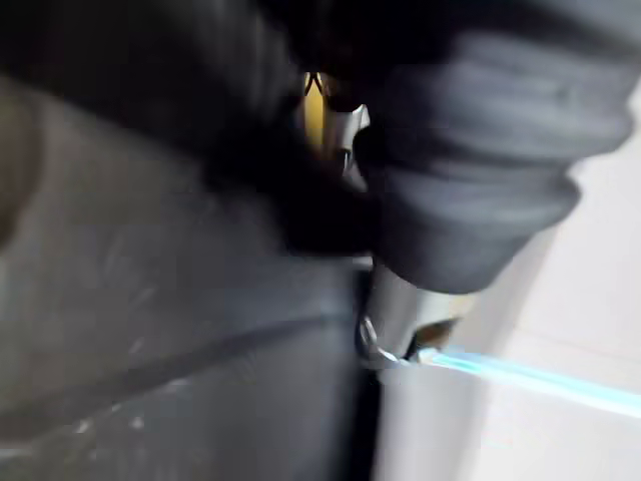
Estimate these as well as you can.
Find the light-blue strip. Give the pixel, then the depth in centimetres.
Answer: (541, 376), 51.0 cm
